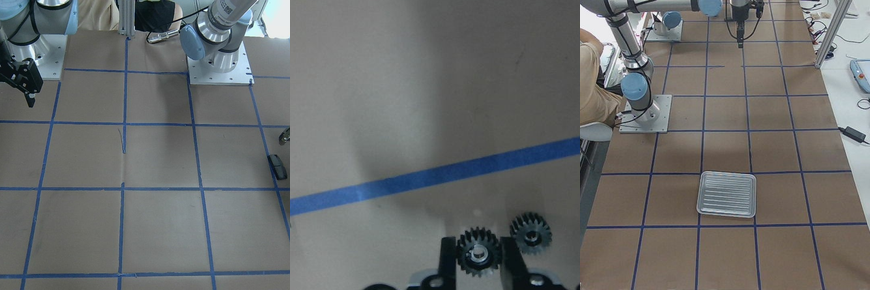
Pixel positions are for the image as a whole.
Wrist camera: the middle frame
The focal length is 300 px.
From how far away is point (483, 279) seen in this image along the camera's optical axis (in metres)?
0.179

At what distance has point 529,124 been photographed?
6.21 inches

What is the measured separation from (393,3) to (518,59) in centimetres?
6.8

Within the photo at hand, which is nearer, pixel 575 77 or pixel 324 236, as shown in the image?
pixel 575 77

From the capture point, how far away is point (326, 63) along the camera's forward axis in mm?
159

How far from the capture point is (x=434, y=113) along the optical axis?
0.525 feet

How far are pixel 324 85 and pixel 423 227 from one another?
3.72 inches

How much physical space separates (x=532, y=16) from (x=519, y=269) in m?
0.118

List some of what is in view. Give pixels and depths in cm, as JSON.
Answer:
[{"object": "small black bearing gear", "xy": [478, 259], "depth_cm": 14.5}]

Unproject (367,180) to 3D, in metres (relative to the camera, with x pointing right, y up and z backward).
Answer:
(-0.038, -0.020, -0.171)

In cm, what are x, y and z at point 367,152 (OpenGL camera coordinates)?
(-3.7, -0.4, -16.7)

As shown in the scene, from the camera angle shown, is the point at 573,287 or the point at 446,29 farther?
the point at 573,287

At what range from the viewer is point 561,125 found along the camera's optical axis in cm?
15.7

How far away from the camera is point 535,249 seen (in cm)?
16.3

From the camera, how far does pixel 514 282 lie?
118 mm

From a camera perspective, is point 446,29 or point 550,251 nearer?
point 446,29

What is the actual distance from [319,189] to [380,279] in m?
0.065

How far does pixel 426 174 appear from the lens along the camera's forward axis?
0.549 ft
